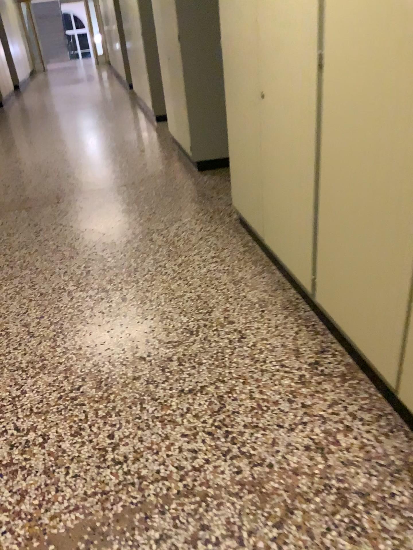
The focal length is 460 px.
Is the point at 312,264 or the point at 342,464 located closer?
the point at 342,464

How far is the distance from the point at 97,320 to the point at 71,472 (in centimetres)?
92

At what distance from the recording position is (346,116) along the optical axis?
155 cm

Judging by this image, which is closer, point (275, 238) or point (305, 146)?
point (305, 146)

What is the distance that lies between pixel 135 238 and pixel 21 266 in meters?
0.79

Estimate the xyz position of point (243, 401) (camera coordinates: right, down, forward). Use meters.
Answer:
(0.15, 0.52, 1.80)

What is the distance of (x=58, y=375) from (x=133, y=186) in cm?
251

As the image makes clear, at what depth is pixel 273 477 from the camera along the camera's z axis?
1501 millimetres

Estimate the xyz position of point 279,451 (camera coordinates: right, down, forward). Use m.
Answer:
(0.26, 0.63, 1.58)

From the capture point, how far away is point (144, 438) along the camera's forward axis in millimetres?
1695

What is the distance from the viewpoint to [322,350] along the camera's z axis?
6.64ft

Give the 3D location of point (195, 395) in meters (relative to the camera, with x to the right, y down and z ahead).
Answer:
(-0.04, 0.52, 1.86)

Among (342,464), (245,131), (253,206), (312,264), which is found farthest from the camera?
(253,206)

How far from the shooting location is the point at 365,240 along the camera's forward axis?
1.58 metres

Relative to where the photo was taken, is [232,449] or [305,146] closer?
[232,449]

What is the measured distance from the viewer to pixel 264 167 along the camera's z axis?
93.3 inches

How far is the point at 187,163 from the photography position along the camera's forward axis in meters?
4.62

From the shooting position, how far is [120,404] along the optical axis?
6.11ft

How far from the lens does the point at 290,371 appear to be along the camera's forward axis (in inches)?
75.5

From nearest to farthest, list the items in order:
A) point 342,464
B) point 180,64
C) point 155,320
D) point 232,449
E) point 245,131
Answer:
point 342,464 < point 232,449 < point 155,320 < point 245,131 < point 180,64

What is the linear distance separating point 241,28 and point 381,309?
1.60 metres

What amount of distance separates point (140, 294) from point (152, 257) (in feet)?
1.43

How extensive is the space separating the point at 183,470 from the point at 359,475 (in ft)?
1.91
